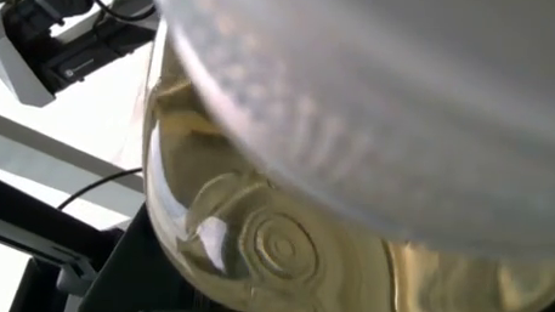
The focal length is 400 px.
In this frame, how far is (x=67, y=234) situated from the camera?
1.043 ft

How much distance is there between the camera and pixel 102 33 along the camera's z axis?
0.514 meters

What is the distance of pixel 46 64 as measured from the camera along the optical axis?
1.772 ft

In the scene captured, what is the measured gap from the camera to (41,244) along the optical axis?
305mm

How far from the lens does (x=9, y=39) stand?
501 millimetres

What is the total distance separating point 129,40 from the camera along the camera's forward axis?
1.712 feet

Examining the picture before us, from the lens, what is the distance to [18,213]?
0.282 m

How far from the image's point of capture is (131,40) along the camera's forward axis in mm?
522

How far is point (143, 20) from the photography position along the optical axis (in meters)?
0.492
